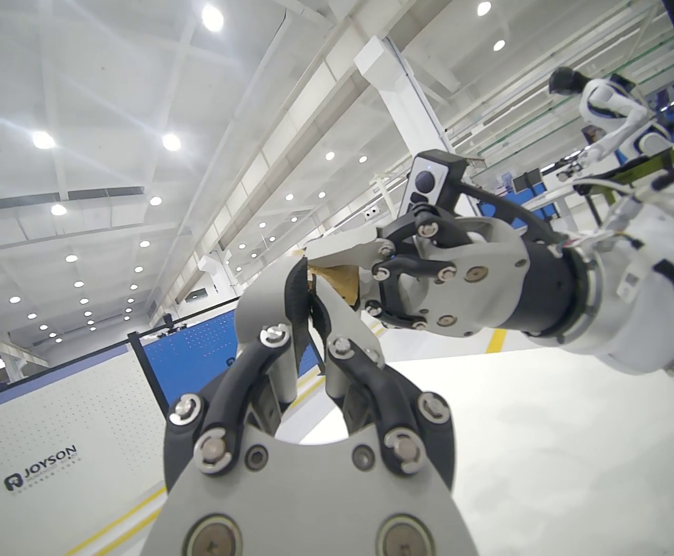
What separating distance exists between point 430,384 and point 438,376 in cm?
3.0

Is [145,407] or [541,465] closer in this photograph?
[541,465]

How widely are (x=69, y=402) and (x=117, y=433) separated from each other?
0.360 metres

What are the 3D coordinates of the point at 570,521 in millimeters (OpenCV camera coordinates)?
(243, 232, 205)

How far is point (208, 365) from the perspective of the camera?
207.9 cm

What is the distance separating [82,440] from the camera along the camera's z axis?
1.466 meters

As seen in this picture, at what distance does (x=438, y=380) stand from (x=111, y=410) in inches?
81.98

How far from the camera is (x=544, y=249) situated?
0.433 feet

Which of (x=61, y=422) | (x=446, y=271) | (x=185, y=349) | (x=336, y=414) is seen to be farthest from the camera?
(x=185, y=349)

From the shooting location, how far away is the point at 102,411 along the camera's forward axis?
1.576 meters

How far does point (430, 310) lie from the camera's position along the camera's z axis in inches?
5.73

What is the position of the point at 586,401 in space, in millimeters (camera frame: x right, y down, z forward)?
(383, 172, 328)

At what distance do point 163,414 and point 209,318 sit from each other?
795mm

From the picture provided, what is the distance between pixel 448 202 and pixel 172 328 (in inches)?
90.24

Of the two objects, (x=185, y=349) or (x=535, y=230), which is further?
(x=185, y=349)

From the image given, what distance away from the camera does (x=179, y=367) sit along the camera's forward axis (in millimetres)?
1946

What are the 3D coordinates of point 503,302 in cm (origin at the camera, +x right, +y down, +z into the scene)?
(9.8, 1.1, 13.0)

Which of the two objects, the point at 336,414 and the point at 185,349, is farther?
the point at 185,349

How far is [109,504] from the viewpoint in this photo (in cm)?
144.5

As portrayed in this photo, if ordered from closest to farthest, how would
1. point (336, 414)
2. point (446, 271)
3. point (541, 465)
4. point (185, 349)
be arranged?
point (446, 271)
point (541, 465)
point (336, 414)
point (185, 349)

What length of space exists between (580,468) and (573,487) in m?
0.028

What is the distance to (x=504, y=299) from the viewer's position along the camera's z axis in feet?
0.424

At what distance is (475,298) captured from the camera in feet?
0.436
